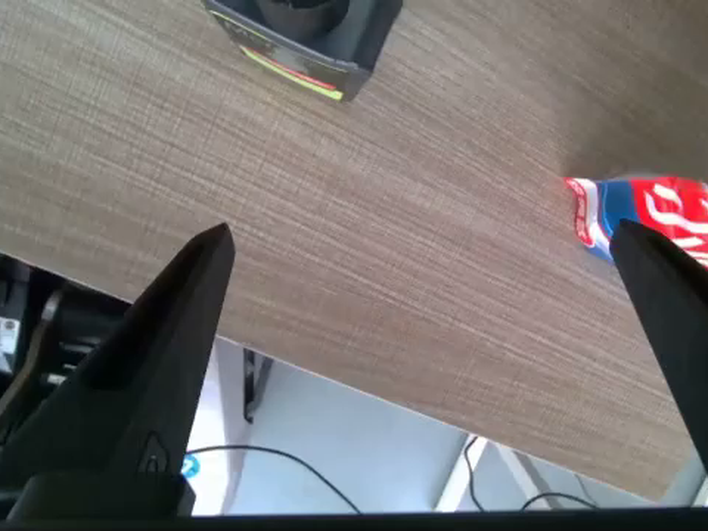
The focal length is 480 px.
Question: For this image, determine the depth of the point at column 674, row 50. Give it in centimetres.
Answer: about 27.8 centimetres

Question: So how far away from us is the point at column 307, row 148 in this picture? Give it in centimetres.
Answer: about 27.0 centimetres

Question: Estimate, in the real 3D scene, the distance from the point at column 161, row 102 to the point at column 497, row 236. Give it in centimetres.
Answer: about 20.5 centimetres

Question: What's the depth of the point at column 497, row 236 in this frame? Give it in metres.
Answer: about 0.293 metres

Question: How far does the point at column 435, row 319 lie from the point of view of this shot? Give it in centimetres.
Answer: about 30.1 centimetres

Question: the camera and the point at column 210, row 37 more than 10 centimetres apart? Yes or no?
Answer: yes

